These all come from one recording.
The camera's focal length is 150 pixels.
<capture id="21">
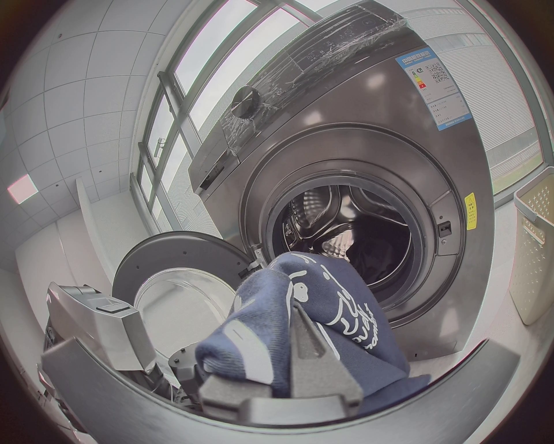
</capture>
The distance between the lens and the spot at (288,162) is 9.8 inches.
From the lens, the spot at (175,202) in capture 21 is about 85.3 inches away.
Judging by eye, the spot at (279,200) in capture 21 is 11.4 inches from the camera.
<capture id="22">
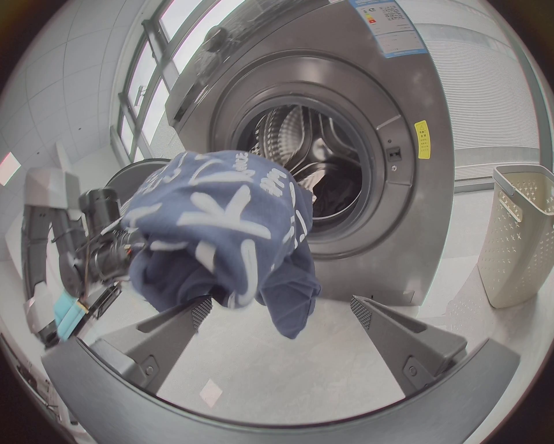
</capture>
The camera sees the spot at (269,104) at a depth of 8.9 inches.
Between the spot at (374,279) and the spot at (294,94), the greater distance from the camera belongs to the spot at (374,279).
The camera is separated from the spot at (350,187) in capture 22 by 14.4 inches.
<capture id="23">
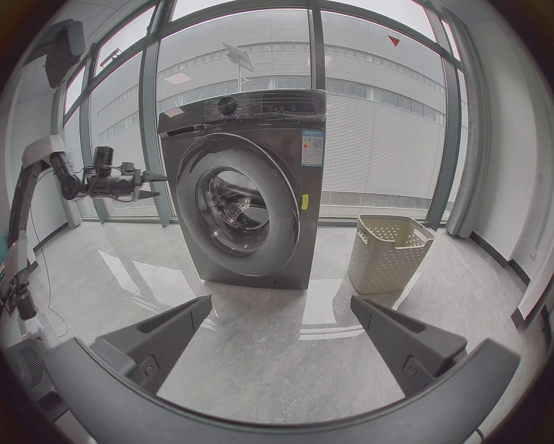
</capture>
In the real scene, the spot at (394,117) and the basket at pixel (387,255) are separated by 45.4 inches, point to point.
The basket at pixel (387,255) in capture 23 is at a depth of 21.2 inches.
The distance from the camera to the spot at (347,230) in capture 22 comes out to 12.0 inches.
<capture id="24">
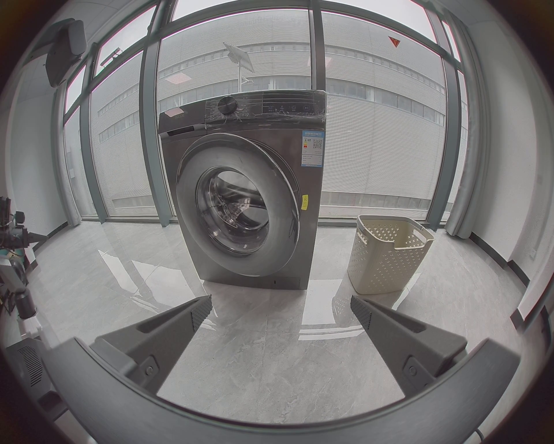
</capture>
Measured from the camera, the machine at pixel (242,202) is 21.7 inches away.
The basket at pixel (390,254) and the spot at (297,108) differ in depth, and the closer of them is the spot at (297,108).
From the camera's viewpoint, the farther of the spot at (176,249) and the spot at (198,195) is the spot at (176,249).
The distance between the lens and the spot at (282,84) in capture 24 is 35.5 inches.
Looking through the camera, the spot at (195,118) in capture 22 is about 12.3 inches away.
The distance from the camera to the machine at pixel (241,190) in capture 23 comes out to 20.7 inches.
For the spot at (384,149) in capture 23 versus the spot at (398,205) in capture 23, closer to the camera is the spot at (384,149) in capture 23.
